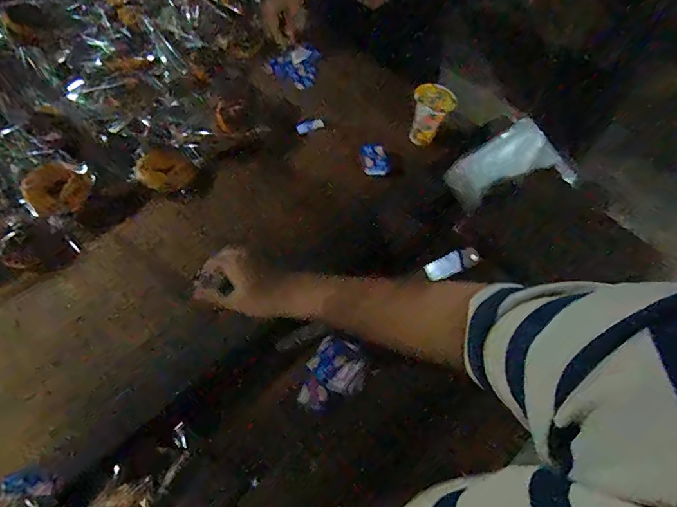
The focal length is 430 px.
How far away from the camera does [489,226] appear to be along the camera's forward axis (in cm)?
68.5

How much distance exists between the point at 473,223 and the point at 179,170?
1.662 ft

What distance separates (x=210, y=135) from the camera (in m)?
0.774

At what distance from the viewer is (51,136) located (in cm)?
71.5

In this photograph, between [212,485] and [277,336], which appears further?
[277,336]

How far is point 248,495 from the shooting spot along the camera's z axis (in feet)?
1.620

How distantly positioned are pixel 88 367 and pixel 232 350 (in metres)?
0.200

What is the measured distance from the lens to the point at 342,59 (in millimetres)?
883

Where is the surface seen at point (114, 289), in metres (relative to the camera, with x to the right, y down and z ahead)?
(-0.343, 0.055, 0.663)

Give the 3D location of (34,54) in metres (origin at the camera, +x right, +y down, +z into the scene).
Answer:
(-0.603, -0.395, 0.857)

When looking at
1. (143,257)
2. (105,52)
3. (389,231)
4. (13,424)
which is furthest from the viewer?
(105,52)

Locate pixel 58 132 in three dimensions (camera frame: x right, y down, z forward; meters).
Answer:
(-0.463, -0.201, 0.715)

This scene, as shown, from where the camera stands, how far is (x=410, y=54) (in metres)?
0.751

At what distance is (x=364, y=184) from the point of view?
796mm

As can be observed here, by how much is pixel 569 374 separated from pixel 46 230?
74.5 centimetres

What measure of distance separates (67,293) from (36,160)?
0.761ft

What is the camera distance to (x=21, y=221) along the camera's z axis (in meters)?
0.683

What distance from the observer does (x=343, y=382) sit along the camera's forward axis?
22.25 inches

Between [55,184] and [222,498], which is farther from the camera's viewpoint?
[55,184]

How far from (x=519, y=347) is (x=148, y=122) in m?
0.722

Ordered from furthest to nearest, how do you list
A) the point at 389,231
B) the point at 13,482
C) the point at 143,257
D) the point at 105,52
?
the point at 105,52 > the point at 389,231 > the point at 143,257 > the point at 13,482

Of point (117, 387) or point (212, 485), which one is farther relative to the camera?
point (117, 387)

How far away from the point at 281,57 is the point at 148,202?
0.464m
